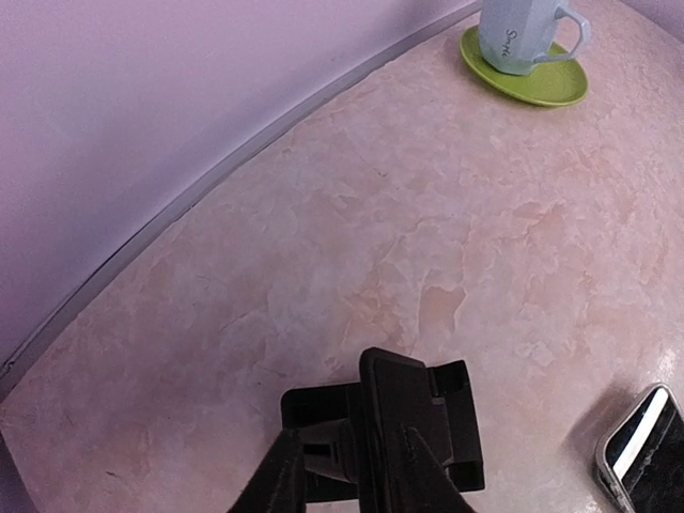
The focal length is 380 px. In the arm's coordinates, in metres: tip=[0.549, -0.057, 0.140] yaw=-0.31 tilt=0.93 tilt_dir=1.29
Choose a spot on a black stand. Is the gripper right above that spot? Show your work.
Black stand: at (388, 440)
Where the gripper would land: (350, 442)
Gap right in the picture ≈ 0.011 m
Gap up in the picture ≈ 0.000 m
Picture right, in the arm's axes = (cos(yaw), sin(yaw)) = (cos(-0.31), sin(-0.31)) = (0.952, -0.305)
Picture up, in the arm's axes = (-sin(yaw), cos(yaw)) = (0.305, 0.952)
Move = gap right * picture right + gap up * picture up = 0.011 * (0.952, -0.305) + 0.000 * (0.305, 0.952) = (0.010, -0.003) m
Goal = tip + move = (0.549, -0.057) + (0.010, -0.003) = (0.559, -0.060) m
Distance to move = sqrt(0.010^2 + (-0.003)^2) = 0.010 m
Lined up (within 0.02 m)? 0.010 < 0.02, so yes
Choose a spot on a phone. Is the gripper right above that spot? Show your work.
Phone: at (639, 454)
Where the gripper would land: (350, 442)
Gap right in the picture ≈ 0.183 m
Gap up in the picture ≈ -0.039 m
Picture right, in the arm's axes = (cos(yaw), sin(yaw)) = (cos(-0.31), sin(-0.31)) = (0.952, -0.305)
Picture up, in the arm's axes = (-sin(yaw), cos(yaw)) = (0.305, 0.952)
Move = gap right * picture right + gap up * picture up = 0.183 * (0.952, -0.305) + (-0.039) * (0.305, 0.952) = (0.162, -0.093) m
Goal = tip + move = (0.549, -0.057) + (0.162, -0.093) = (0.711, -0.150) m
Distance to move = sqrt(0.162^2 + (-0.093)^2) = 0.187 m
Lined up (within 0.02 m)? 0.187 >= 0.02, so no
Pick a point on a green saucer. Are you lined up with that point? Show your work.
Green saucer: at (559, 84)
Where the gripper would land: (350, 442)
Gap right in the picture ≈ 0.233 m
Gap up in the picture ≈ 0.317 m
Picture right, in the arm's axes = (cos(yaw), sin(yaw)) = (cos(-0.31), sin(-0.31)) = (0.952, -0.305)
Picture up, in the arm's axes = (-sin(yaw), cos(yaw)) = (0.305, 0.952)
Move = gap right * picture right + gap up * picture up = 0.233 * (0.952, -0.305) + 0.317 * (0.305, 0.952) = (0.319, 0.231) m
Goal = tip + move = (0.549, -0.057) + (0.319, 0.231) = (0.868, 0.174) m
Distance to move = sqrt(0.319^2 + 0.231^2) = 0.394 m
Lined up (within 0.02 m)? 0.394 >= 0.02, so no
